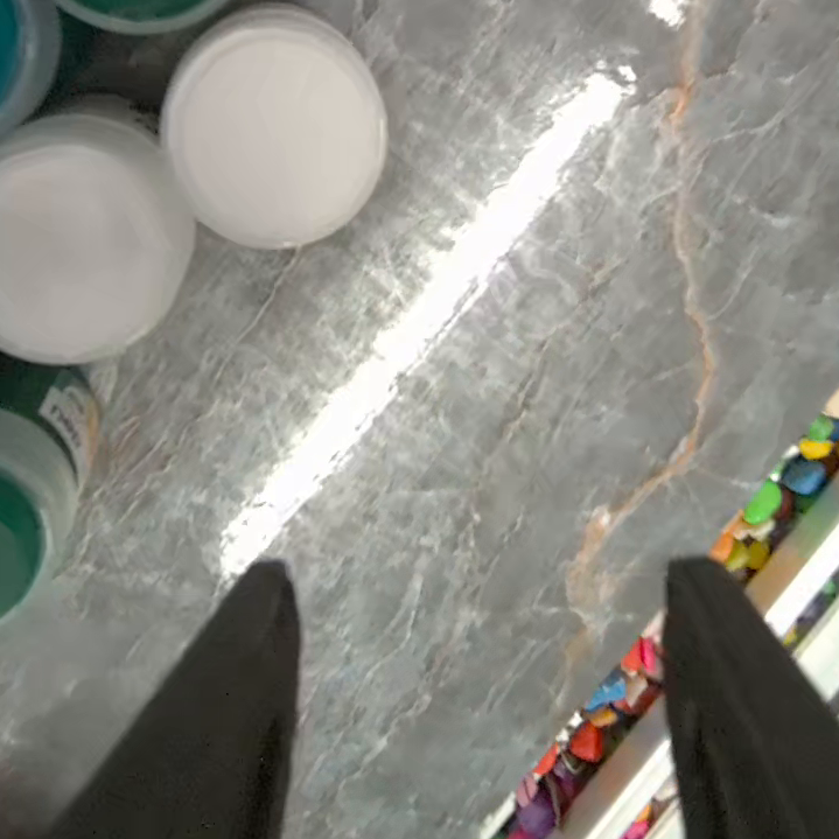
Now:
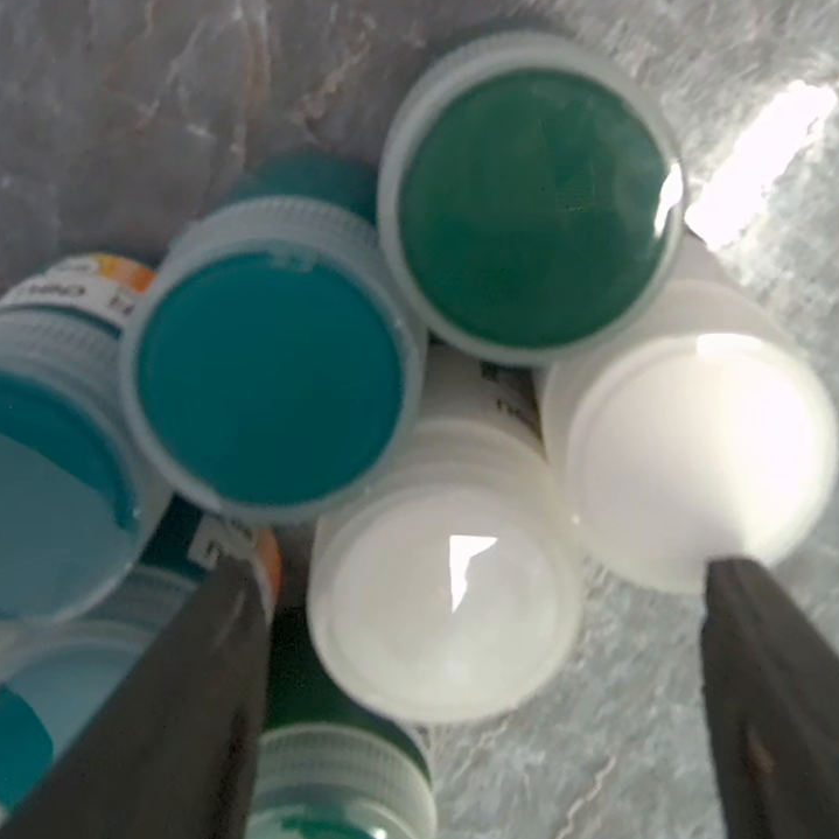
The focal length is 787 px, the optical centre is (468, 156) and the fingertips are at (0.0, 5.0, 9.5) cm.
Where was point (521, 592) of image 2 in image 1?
[128, 241]
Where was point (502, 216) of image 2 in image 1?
out of view
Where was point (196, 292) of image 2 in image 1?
out of view
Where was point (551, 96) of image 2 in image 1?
out of view
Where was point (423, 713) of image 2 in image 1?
[44, 352]
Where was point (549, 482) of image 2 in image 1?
[159, 160]
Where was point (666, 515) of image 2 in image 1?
[245, 174]
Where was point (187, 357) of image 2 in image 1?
out of view
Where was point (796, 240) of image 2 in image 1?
[410, 28]
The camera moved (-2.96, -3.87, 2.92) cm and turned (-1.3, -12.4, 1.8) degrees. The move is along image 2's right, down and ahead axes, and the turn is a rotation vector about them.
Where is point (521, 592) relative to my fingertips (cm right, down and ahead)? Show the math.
In image 1: (128, 241)
Lens distortion: small
Without the rotation = (128, 241) rotated by (1.3, 12.4, -1.8) degrees = (318, 225)
Shift in y = 225 - 592 = -367 px
Pixels from centre = 225 - 156 = 69 px
Depth = (focal length * move down - pixels from centre * move ahead) / shift = (787 * (-3.87) - 69 * 2.92) / (-367) = (-3045.69 - 201.48) / (-367) = -3247.17 / (-367) = 8.8 cm
Right of the camera ≈ 0.6 cm
Down from the camera ≈ 4.6 cm
From the fingertips = (right, down, depth) - fingertips = (0.6, 4.6, 8.8) - (0.0, 5.0, 9.5) = (0.6, -0.4, -0.7) cm
Is that point where the fingertips would close? yes
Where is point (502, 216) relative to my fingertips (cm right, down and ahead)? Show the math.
In image 1: out of view, so can't triangulate
Estimated depth ≈ 8.3 cm
Right of the camera = (x - centre x) * depth / focal length = (502 - 468) * 8.3 / 787 = 0.4 cm
Down from the camera = (y - centre y) * depth / focal length = (216 - 156) * 8.3 / 787 = 0.6 cm
From the fingertips = (right, down, depth) - fingertips = (0.4, 0.6, 8.3) - (0.0, 5.0, 9.5) = (0.4, -4.4, -1.2) cm
Is that point where the fingertips would close? no
